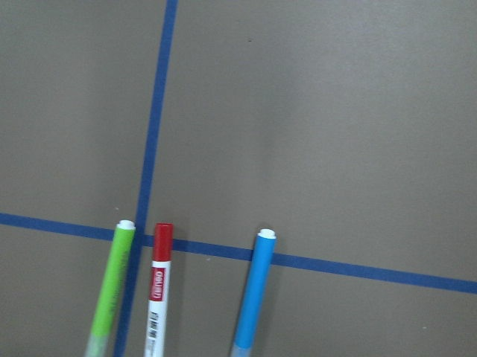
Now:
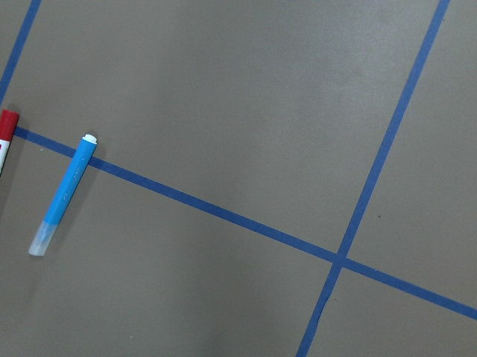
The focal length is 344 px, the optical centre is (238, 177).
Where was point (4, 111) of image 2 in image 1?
[158, 226]
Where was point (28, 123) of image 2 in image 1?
[185, 232]
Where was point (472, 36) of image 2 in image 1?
out of view
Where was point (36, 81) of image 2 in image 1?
[181, 180]
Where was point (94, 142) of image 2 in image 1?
[272, 237]
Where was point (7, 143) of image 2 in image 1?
[169, 263]
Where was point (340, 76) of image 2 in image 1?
out of view
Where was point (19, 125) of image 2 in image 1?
[174, 237]
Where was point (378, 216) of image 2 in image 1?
out of view
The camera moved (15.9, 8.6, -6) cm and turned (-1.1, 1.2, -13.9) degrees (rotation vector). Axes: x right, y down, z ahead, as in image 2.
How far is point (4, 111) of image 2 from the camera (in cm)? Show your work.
In image 1: (158, 226)
Lens distortion: small
Corrected for the turn = (158, 226) rotated by (1.1, -1.2, 13.9) degrees = (142, 198)
Disparity in x = 142 − 4 = 138 px
Pixels from centre = 142 − 238 = -96 px
Depth = (focal length × move right − pixels from centre × move ahead) / disparity = (344 × 15.9 − (-96) × (-6)) / 138 = (5469.6 − 576) / 138 = 4893.6 / 138 = 35.5 cm
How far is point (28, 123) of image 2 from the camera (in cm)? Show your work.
In image 1: (185, 232)
Lens distortion: small
Corrected for the turn = (185, 232) rotated by (1.1, -1.2, 13.9) degrees = (167, 210)
Disparity in x = 167 − 28 = 139 px
Pixels from centre = 167 − 238 = -71 px
Depth = (focal length × move right − pixels from centre × move ahead) / disparity = (344 × 15.9 − (-71) × (-6)) / 139 = (5469.6 − 426) / 139 = 5043.6 / 139 = 36.3 cm
